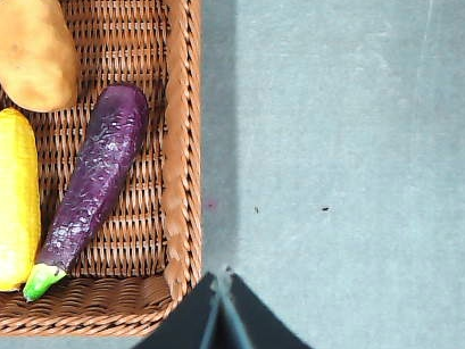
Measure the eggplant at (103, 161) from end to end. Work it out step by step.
Actual span ~ 14.7 cm
Edge pixels: (58, 279), (133, 86)
Apparent span = sqrt((133 - 58)**2 + (279 - 86)**2) = 207 px
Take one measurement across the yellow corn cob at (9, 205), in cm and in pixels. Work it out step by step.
Actual span ~ 13.0 cm
Edge pixels: (5, 290), (14, 110)
Apparent span = sqrt((14 - 5)**2 + (290 - 110)**2) = 180 px
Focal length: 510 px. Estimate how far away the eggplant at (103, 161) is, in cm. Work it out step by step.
Depth = focal length * actual span / apparent span = 510 * 14.7 / 207 = 36.2 cm
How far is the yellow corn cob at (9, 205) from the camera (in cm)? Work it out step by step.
Depth = focal length * actual span / apparent span = 510 * 13.0 / 180 = 36.8 cm
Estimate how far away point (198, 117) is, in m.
0.35
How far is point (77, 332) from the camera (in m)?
0.34
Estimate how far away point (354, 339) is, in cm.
38.3
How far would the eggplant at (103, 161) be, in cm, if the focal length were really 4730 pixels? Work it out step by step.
Depth = focal length * actual span / apparent span = 4730 * 14.7 / 207 = 335.9 cm
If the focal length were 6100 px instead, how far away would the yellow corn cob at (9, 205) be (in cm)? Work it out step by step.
Depth = focal length * actual span / apparent span = 6100 * 13.0 / 180 = 440.6 cm
